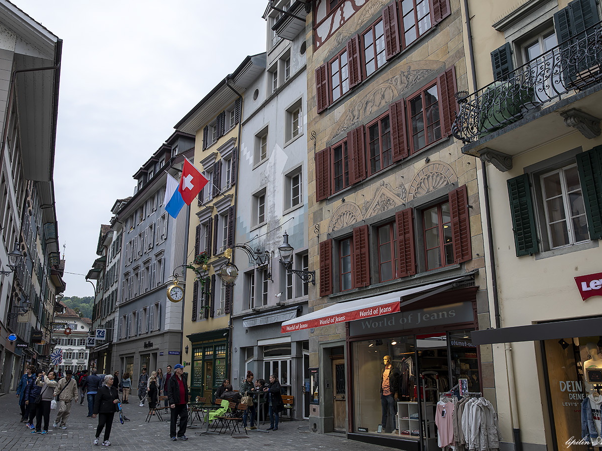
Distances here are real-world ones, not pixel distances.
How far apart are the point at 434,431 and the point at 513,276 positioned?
13.1 feet

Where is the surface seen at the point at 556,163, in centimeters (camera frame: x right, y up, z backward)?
(461, 113, -929)

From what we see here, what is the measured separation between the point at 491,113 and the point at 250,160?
48.8 feet

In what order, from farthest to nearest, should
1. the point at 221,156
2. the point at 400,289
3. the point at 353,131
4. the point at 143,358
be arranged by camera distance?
the point at 143,358, the point at 221,156, the point at 353,131, the point at 400,289

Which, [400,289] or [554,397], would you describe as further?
[400,289]

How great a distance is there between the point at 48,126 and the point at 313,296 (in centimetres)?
1569

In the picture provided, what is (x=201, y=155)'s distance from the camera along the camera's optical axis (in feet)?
94.9

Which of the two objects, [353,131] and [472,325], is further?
[353,131]

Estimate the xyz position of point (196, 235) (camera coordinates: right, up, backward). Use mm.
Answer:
(-5597, -559, -27533)

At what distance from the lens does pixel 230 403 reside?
15.0m

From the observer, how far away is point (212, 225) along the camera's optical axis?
25.7 m

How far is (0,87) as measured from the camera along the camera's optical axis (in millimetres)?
18100

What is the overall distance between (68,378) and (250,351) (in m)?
8.12

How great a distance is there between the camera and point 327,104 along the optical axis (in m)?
16.7

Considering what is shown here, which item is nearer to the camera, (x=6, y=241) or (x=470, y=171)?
(x=470, y=171)

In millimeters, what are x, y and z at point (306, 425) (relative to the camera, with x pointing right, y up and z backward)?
(170, -6264, -16049)

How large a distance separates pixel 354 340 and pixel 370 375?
0.99m

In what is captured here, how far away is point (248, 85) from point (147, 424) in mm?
15794

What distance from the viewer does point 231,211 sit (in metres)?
24.0

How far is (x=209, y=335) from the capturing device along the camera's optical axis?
24.2m

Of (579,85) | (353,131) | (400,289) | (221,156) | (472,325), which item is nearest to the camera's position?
(579,85)

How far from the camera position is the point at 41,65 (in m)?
19.3

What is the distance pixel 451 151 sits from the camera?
11661 millimetres
